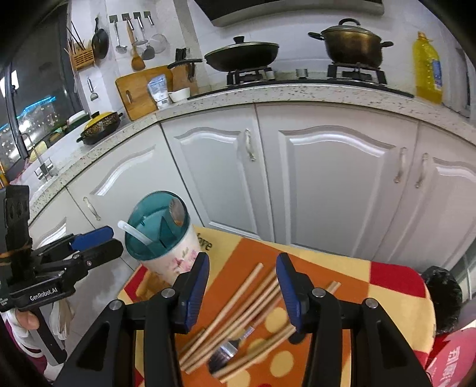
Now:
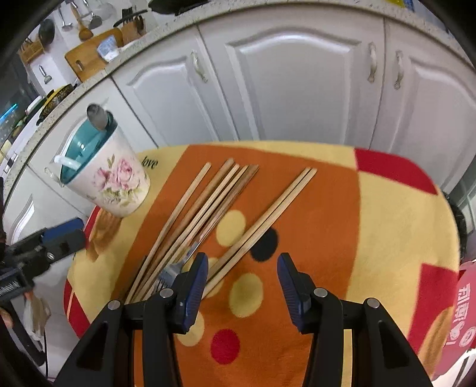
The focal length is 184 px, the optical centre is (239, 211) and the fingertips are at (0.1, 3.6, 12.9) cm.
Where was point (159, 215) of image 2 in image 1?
[217, 298]
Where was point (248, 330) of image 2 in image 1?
[281, 384]
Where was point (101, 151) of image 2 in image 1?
[180, 245]
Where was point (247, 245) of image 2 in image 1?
[287, 334]
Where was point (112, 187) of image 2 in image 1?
[180, 270]
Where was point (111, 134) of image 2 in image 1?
[188, 231]
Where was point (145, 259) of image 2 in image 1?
[204, 331]
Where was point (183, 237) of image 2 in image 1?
[239, 321]
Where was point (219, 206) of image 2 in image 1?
[269, 303]
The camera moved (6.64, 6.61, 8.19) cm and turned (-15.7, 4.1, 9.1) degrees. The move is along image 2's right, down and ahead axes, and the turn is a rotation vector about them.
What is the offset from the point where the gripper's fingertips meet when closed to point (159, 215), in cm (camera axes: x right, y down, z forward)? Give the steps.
Match in image 1: (217, 298)
Lens distortion: too large to triangulate
Depth by eye: about 23.2 cm
Right of the camera: about -10.8 cm
Down from the camera: about 0.6 cm
Offset = (right, down, depth) - fingertips = (-10.8, 0.6, 23.2) - (0.1, 3.6, 12.9) = (-10.9, -3.0, 10.3) cm
Between the fingers? no
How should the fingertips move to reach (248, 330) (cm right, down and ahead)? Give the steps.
Match in image 1: (281, 384)
Lens distortion: too large to triangulate
Depth by eye: about 13.7 cm
Right of the camera: about 0.8 cm
Down from the camera: about 10.5 cm
Offset = (right, down, depth) - fingertips = (0.8, 10.5, 13.7) - (0.1, 3.6, 12.9) = (0.7, 6.9, 0.8) cm
Between the fingers? no
